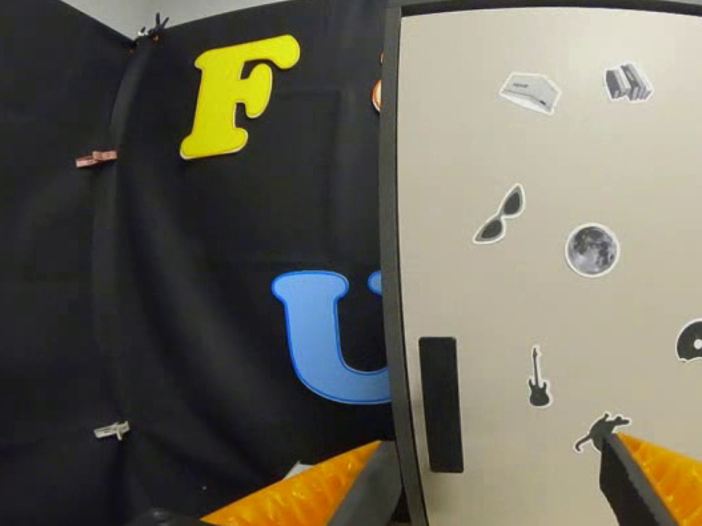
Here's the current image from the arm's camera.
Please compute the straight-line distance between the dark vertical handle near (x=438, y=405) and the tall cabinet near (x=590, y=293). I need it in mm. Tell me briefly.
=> Close to 171 mm.
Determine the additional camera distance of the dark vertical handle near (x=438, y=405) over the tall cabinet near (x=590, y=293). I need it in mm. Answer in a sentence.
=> The dark vertical handle near (x=438, y=405) is farther by 48 mm.
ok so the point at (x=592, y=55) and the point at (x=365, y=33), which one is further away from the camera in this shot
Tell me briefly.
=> The point at (x=365, y=33).
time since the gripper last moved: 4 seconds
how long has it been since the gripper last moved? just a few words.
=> 4 seconds
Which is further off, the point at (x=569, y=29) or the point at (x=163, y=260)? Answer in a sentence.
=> The point at (x=163, y=260) is further away.
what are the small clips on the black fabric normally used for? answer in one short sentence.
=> they're used to pinch and hold fabric or other things in place.
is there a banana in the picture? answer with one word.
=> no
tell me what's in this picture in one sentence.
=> a gripper with orange fingers is in front of a beige door covered in black-and-white stickers, with a black cloth behind it showing a yellow letter f and a blue letter.
